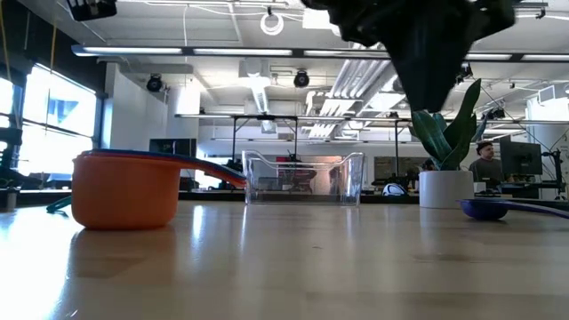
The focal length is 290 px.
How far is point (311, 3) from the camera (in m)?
0.204
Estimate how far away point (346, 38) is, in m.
0.287
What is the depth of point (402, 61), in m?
0.221
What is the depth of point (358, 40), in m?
0.296
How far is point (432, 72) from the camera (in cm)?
21.1
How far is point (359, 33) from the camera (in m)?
0.288
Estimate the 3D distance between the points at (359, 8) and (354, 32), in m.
0.031
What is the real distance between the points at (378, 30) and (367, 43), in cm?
7.6
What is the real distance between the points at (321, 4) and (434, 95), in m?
0.113
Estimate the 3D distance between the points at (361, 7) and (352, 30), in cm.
2.8
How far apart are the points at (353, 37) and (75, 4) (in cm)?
37.0
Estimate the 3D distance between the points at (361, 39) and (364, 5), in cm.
4.6
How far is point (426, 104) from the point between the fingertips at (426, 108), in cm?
1.1
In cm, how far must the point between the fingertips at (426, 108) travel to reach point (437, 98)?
1.2
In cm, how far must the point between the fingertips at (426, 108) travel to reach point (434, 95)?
1.3
